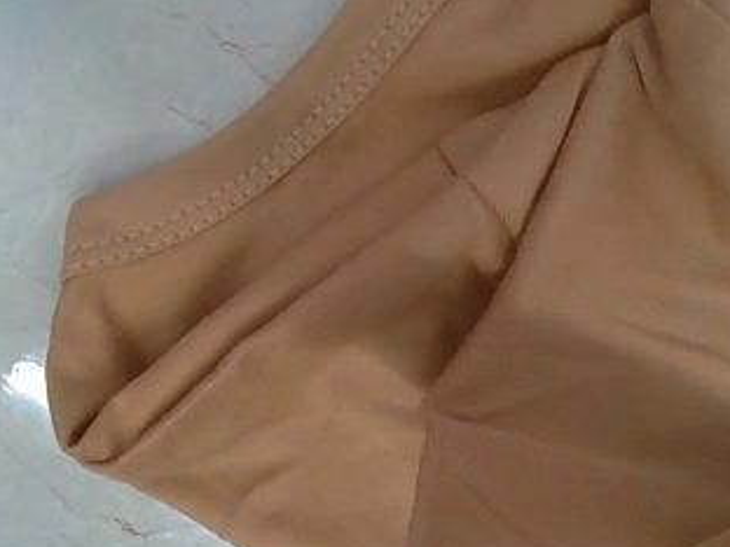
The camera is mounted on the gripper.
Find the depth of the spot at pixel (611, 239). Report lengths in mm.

167

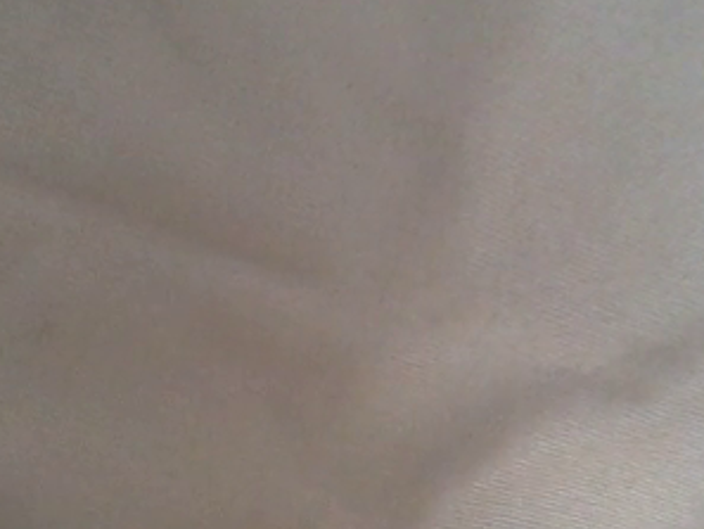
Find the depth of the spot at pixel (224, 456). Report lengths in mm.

89

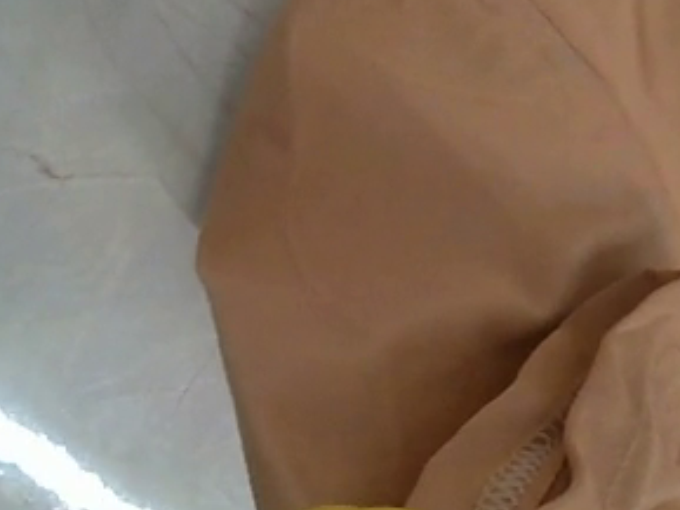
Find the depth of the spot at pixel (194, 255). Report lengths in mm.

173

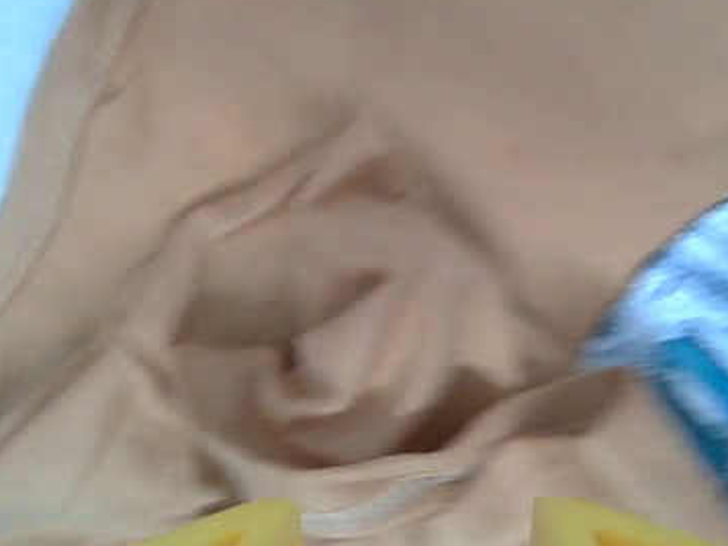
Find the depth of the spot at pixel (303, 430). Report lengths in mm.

161

